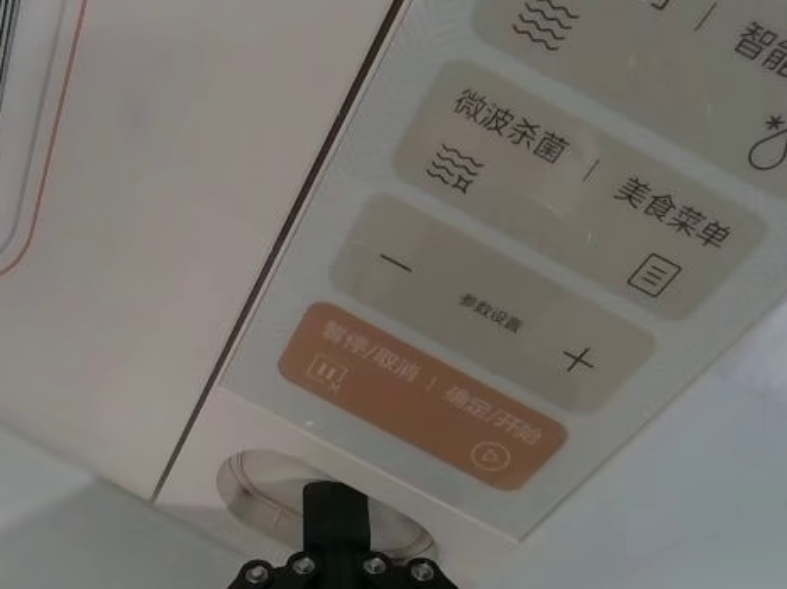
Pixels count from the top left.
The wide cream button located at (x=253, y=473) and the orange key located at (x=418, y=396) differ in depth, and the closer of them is the orange key.
